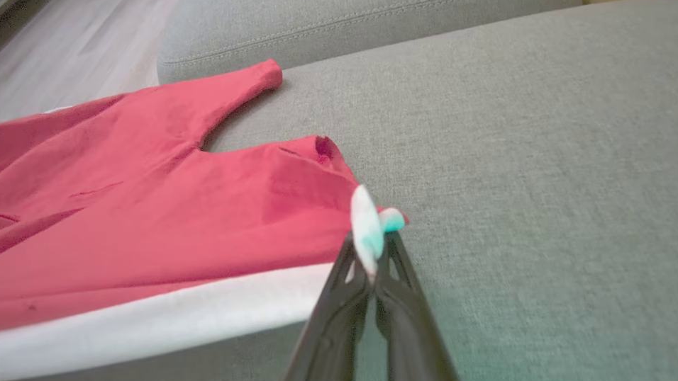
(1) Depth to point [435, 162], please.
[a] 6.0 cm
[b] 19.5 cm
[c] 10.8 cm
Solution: [b]
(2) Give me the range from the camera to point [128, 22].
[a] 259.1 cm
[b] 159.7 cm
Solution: [b]
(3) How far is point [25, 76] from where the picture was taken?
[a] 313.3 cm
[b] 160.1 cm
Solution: [b]
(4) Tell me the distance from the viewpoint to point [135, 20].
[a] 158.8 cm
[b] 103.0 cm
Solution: [a]
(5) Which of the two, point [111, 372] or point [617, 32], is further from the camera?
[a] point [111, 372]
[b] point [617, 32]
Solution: [b]
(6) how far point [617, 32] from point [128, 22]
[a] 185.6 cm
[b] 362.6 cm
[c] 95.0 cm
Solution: [a]
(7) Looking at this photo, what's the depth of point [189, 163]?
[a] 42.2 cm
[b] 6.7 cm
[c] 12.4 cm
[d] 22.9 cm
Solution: [d]
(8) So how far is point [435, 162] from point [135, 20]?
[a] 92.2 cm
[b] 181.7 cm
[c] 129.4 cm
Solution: [b]
